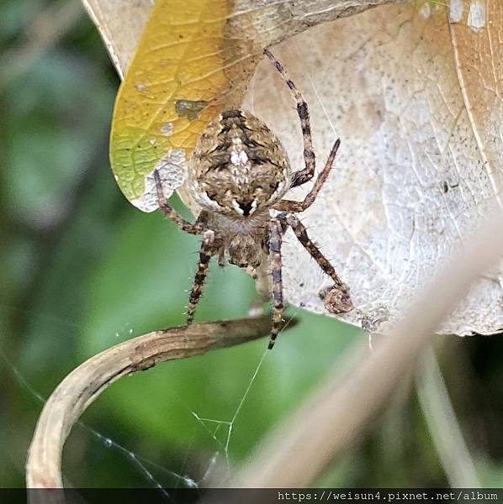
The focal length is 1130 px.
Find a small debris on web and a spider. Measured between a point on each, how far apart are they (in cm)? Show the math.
Small debris on web: at (336, 299), depth ≈ 7.2 cm
Spider: at (250, 198), depth ≈ 7.8 cm
Offset in the image plane ≈ 0.9 cm
Depth offset = 7.8 - 7.2 = 0.6 cm
Distance = sqrt(offset in the image plane^2 + depth offset^2) = sqrt(0.9^2 + 0.6^2) = 1.1 cm
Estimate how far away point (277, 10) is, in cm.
6.2
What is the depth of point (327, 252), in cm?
7.4
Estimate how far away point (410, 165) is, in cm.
7.1
